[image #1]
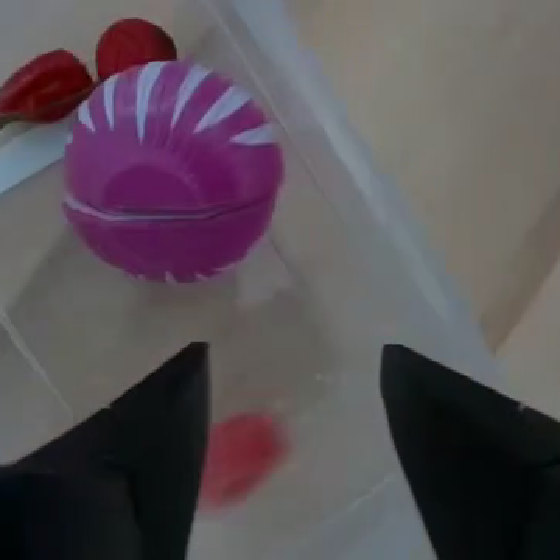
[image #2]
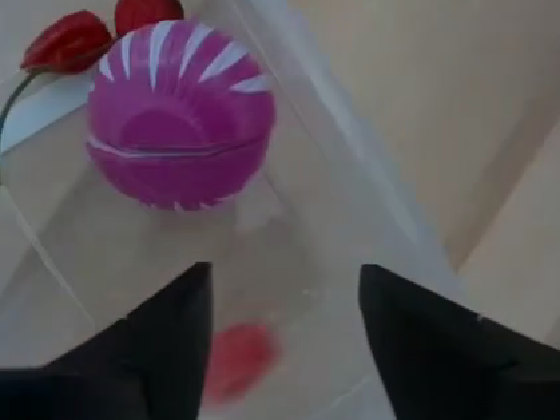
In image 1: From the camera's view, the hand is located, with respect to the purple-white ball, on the right.
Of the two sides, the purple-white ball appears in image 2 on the left.
